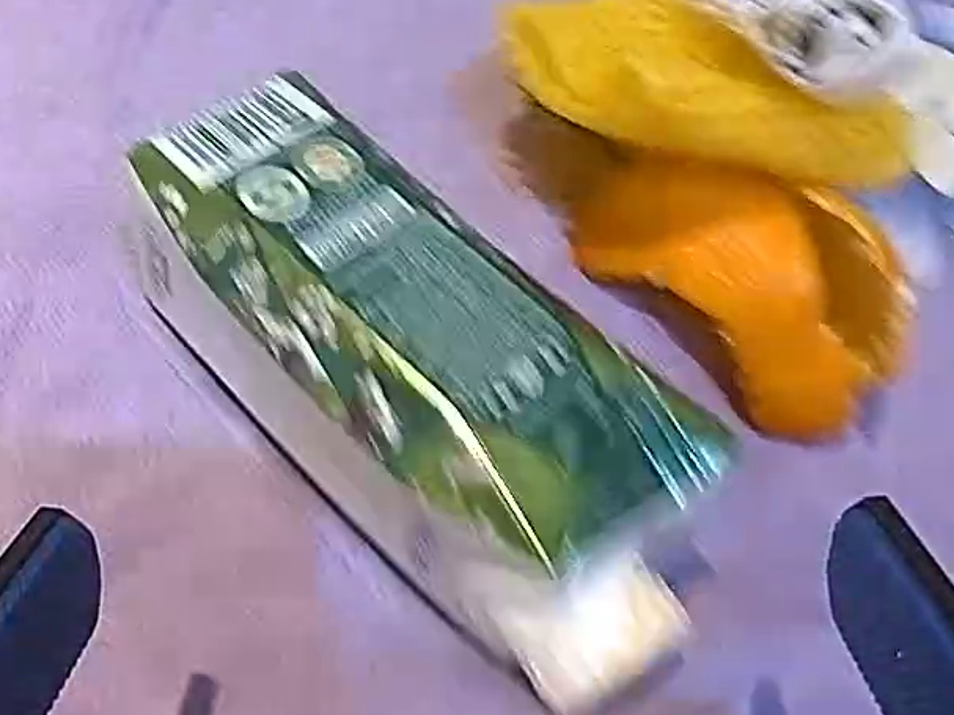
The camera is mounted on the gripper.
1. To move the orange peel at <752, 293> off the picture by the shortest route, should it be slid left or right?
right
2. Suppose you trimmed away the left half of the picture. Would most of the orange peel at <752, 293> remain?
yes
